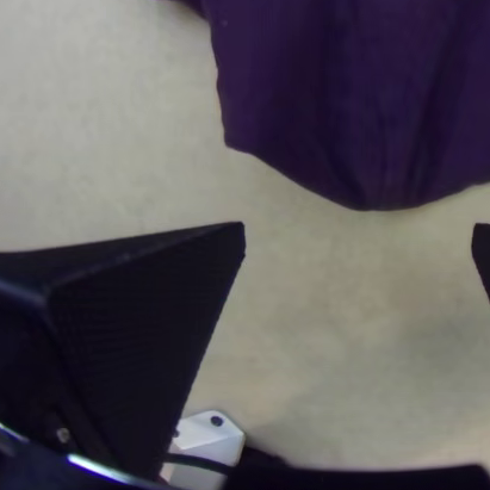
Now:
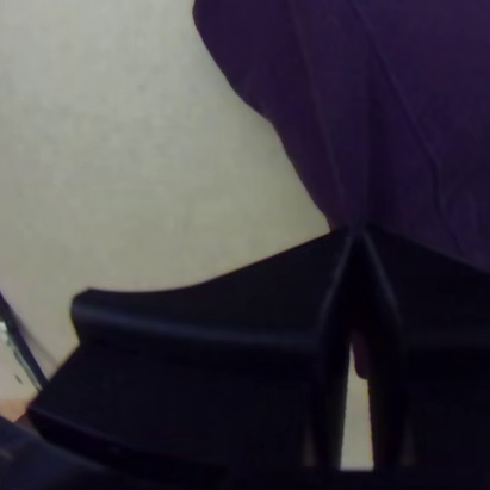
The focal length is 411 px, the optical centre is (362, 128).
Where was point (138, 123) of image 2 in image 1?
[89, 151]
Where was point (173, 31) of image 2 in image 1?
[99, 68]
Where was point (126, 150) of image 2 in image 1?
[85, 176]
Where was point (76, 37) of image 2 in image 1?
[29, 89]
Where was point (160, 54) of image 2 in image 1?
[93, 89]
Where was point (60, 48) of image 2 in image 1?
[18, 101]
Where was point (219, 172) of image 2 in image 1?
[157, 180]
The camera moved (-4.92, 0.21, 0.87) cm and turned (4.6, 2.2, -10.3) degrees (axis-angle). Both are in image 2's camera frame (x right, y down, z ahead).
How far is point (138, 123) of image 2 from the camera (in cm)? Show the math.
Match in image 1: (89, 151)
Lens distortion: too large to triangulate
Depth ≈ 16.2 cm
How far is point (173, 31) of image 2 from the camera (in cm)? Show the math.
Match in image 1: (99, 68)
Lens distortion: too large to triangulate
Depth ≈ 16.3 cm
